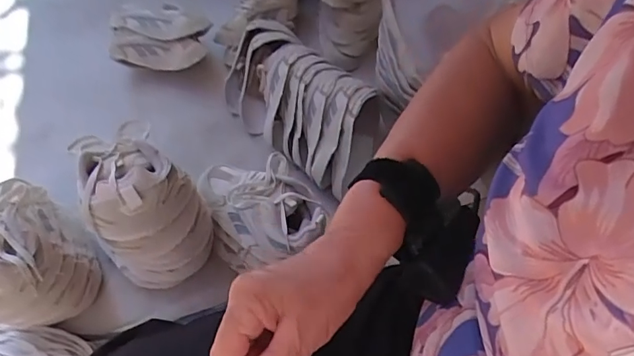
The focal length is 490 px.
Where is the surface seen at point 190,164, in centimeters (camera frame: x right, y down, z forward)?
(-29.3, -3.1, 113.2)

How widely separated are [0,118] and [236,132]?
19.94 inches

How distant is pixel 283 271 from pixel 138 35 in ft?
3.137

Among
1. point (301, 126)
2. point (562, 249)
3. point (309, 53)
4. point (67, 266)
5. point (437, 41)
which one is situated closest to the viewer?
point (562, 249)

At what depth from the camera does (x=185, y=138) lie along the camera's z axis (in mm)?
1105

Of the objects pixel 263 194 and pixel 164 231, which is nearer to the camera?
pixel 164 231

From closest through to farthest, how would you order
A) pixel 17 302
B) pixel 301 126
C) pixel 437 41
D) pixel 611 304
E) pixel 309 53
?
1. pixel 611 304
2. pixel 17 302
3. pixel 437 41
4. pixel 301 126
5. pixel 309 53

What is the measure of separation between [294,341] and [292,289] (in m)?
0.029

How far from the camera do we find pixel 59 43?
3.757ft

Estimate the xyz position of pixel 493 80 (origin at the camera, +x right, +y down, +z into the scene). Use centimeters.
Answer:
(12.2, -6.8, 34.0)

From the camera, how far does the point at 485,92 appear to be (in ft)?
1.120

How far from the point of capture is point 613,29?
21.5 centimetres

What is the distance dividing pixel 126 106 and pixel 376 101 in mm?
573

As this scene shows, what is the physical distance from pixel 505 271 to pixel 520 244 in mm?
15

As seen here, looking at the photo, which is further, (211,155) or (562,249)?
(211,155)

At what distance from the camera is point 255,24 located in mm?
1104

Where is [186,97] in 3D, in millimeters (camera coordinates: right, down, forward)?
(-280, -173, 1050)

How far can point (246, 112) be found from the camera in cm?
105.4

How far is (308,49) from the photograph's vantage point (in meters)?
1.059

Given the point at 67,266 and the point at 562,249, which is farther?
the point at 67,266

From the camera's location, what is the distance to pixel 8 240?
59.9 cm

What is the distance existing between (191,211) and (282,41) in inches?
22.16

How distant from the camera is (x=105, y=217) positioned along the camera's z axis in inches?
23.03
